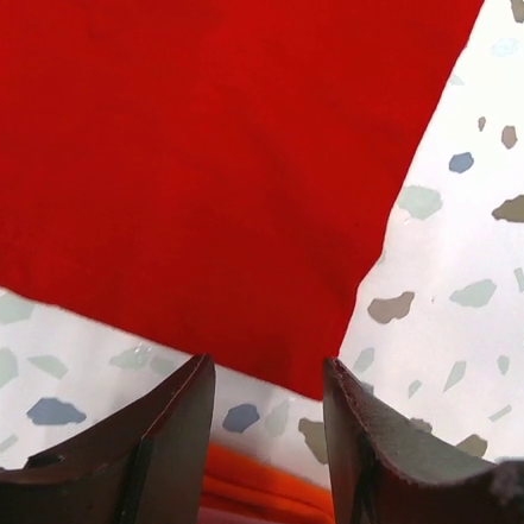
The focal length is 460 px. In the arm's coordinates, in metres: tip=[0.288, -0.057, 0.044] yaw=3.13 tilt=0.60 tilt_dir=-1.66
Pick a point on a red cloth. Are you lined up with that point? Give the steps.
Red cloth: pixel (172, 171)
Going straight down, the gripper lands at: (265, 329)
Error right in the image ≈ -0.033 m
Error up in the image ≈ 0.060 m
Image right, in the arm's axes = (cos(yaw), sin(yaw)) = (cos(3.13), sin(3.13)) = (-1.000, 0.012)
Image up, in the arm's axes = (-sin(yaw), cos(yaw)) = (-0.012, -1.000)
Move = error right × image right + error up × image up = -0.033 × (-1.000, 0.012) + 0.060 × (-0.012, -1.000) = (0.032, -0.060) m
Target = tip + move = (0.288, -0.057) + (0.032, -0.060) = (0.320, -0.117) m
Distance to move = √(0.032² + (-0.060)²) = 0.068 m
Lined up (within 0.02 m)? 0.068 ≥ 0.02, so no
